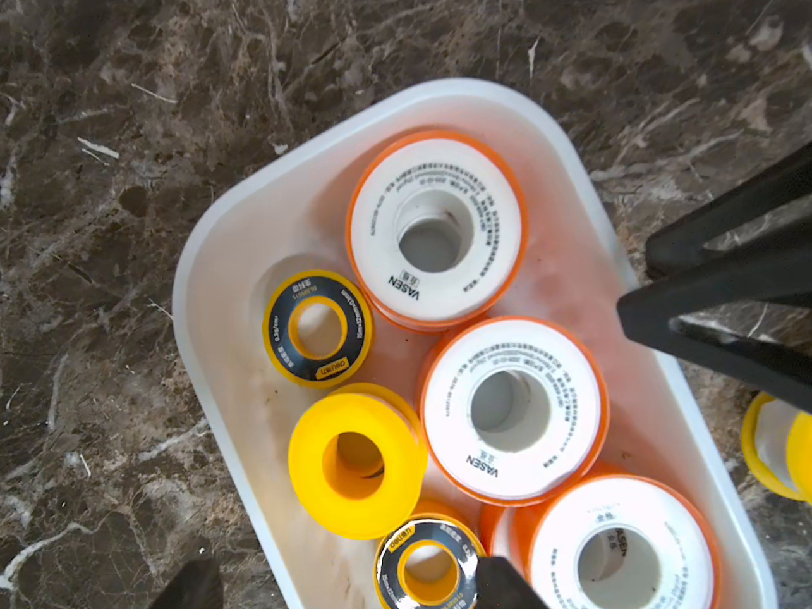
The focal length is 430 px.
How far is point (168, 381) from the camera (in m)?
0.236
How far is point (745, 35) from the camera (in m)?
0.208
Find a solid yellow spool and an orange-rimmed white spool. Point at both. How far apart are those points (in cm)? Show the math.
Solid yellow spool: pixel (359, 499), depth ≈ 17.9 cm
Orange-rimmed white spool: pixel (435, 220), depth ≈ 19.1 cm
Offset in the image plane ≈ 11.8 cm
Depth offset = 19.1 - 17.9 = 1.2 cm
Total distance = sqrt(offset in the image plane^2 + depth offset^2) = sqrt(11.8^2 + 1.2^2) = 11.9 cm
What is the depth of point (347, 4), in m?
0.225
